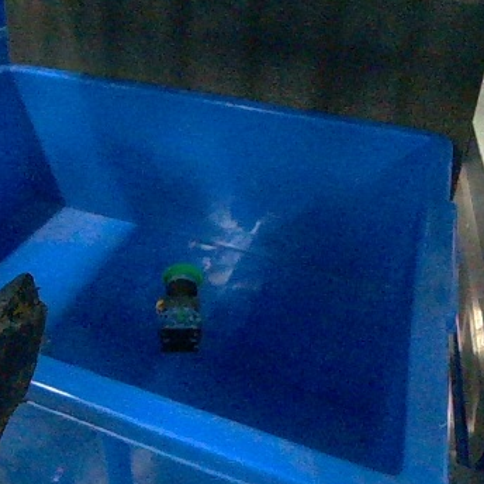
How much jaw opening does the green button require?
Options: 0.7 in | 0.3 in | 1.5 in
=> 1.5 in
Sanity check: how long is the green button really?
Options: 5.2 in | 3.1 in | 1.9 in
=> 3.1 in
